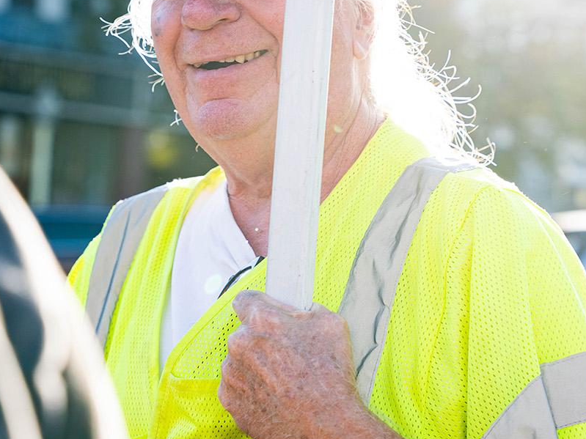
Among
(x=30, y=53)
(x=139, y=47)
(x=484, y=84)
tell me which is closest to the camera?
(x=139, y=47)

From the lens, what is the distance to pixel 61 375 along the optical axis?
795mm

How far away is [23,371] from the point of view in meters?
0.74

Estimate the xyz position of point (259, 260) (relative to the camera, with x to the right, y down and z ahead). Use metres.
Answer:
(-0.06, 0.07, 1.97)

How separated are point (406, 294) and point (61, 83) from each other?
19.7 m

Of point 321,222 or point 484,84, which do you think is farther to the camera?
point 484,84

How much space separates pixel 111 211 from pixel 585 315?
3.59 ft

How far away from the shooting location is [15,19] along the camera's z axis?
65.8 ft

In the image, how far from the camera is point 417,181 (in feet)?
5.99

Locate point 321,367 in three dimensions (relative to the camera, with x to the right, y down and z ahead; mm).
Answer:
(41, 215, 1620)

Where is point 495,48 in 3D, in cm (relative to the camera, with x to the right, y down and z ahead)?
(275, -233, 1505)

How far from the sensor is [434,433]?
1669mm

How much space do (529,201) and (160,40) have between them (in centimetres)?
83

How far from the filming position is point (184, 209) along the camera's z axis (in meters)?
2.30

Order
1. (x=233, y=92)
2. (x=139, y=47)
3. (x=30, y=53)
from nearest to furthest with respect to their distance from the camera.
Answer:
(x=233, y=92)
(x=139, y=47)
(x=30, y=53)

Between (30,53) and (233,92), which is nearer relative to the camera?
(233,92)

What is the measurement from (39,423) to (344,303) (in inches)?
39.9

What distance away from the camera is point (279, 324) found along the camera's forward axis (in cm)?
164

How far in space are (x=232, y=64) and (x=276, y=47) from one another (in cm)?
9

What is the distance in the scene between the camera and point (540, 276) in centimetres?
166

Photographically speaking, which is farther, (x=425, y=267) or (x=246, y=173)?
(x=246, y=173)

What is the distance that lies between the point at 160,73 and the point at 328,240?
1.23m

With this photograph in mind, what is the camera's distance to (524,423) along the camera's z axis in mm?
1578
